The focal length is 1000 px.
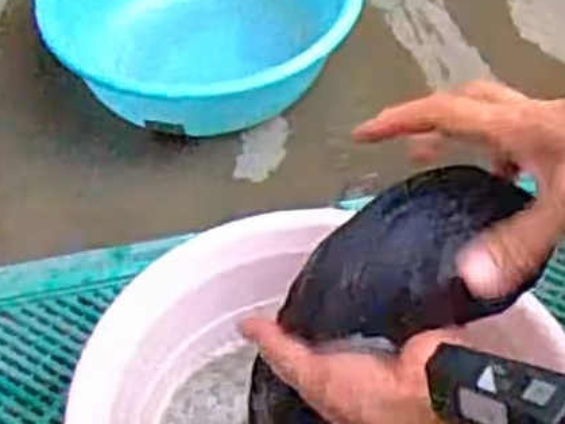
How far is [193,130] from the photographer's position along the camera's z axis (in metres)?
1.141

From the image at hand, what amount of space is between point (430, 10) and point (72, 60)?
1.518 ft

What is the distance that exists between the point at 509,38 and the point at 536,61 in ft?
0.176

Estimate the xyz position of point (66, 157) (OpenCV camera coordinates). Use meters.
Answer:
(-0.264, -0.067, 1.201)

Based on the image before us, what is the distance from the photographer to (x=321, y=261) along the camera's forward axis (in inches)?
23.48

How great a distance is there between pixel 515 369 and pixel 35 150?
33.83 inches

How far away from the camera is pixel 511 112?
544 mm

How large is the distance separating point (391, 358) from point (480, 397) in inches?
4.68

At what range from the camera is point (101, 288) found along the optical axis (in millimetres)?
987

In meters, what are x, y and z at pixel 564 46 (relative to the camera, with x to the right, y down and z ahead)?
(0.346, -0.204, 1.256)

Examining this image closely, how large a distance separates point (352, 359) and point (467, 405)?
0.119m

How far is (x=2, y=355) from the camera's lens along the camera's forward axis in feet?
3.058

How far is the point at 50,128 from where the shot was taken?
121.4 cm

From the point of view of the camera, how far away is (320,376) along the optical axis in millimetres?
564

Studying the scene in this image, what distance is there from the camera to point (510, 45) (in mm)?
1358

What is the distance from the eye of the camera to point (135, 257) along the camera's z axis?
1.018 m

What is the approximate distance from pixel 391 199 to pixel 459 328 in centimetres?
8.7

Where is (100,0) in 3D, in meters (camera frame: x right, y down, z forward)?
(-0.226, -0.262, 1.219)
